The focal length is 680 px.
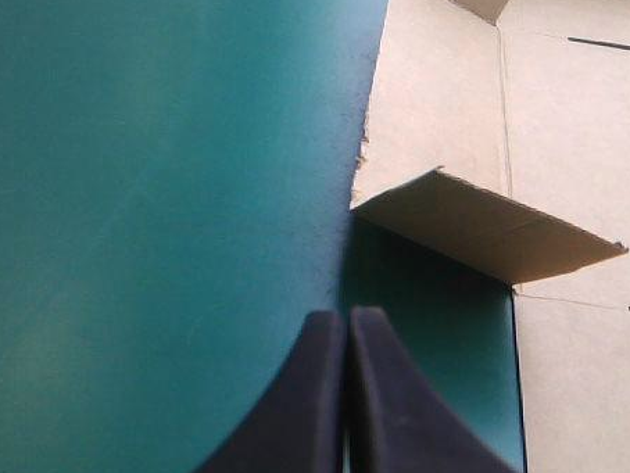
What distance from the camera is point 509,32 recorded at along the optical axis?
0.55 metres

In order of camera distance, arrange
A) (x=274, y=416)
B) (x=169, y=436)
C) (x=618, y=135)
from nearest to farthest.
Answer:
(x=274, y=416) < (x=169, y=436) < (x=618, y=135)

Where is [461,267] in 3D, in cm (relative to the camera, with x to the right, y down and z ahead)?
(7.9, 1.6, 36.8)

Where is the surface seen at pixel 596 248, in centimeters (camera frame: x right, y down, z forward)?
(12.2, 0.5, 29.6)

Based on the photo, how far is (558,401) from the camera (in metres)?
0.32

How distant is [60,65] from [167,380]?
0.26 m

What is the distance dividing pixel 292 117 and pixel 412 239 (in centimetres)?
13.5

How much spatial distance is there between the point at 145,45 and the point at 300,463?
46.4 cm

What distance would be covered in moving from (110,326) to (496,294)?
0.19 metres

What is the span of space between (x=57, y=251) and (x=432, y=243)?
0.19 metres

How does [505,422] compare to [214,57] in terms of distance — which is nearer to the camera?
[505,422]

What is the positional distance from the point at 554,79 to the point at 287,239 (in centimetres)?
26.1

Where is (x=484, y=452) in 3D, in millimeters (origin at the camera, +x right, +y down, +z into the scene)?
(19, 23, 77)

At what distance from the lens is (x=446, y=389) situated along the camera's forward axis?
1.043ft

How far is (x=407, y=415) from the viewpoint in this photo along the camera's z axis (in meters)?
0.08

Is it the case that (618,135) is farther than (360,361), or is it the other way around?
(618,135)

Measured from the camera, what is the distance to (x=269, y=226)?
0.38 m

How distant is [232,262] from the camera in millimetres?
360

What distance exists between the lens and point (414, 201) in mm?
315

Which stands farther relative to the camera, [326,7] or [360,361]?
[326,7]

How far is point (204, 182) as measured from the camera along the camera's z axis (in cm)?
40.0

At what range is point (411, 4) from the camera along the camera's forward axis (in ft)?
1.64

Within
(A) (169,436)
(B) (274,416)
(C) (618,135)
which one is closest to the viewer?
(B) (274,416)
